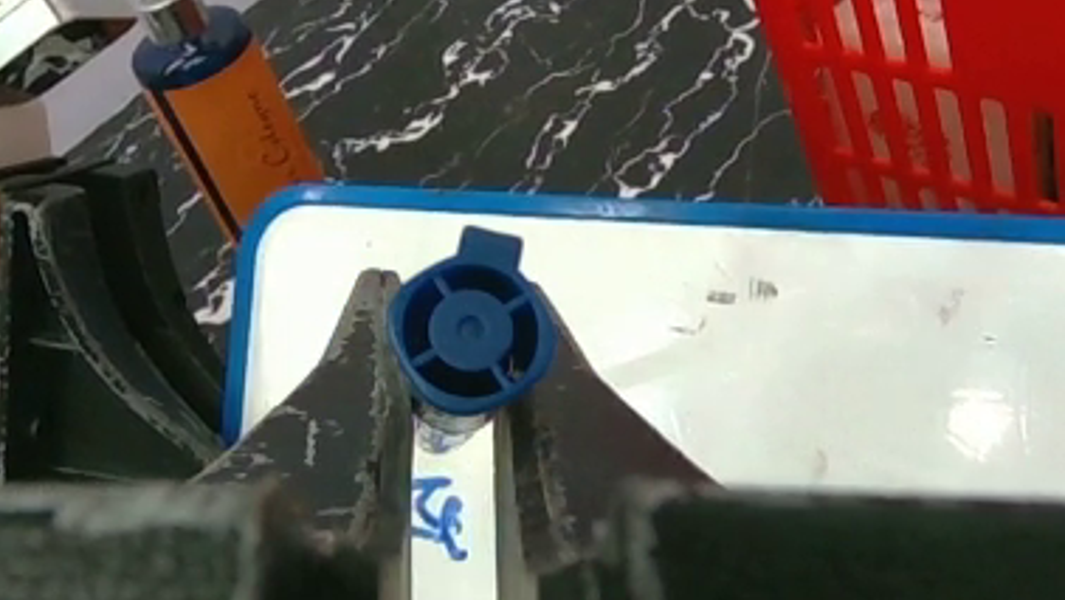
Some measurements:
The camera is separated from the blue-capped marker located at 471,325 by 9.5 centimeters.
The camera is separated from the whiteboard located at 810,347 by 25.1 centimeters.
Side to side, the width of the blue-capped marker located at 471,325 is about 1.4 centimeters.
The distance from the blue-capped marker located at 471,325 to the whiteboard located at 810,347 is 17.6 centimeters.
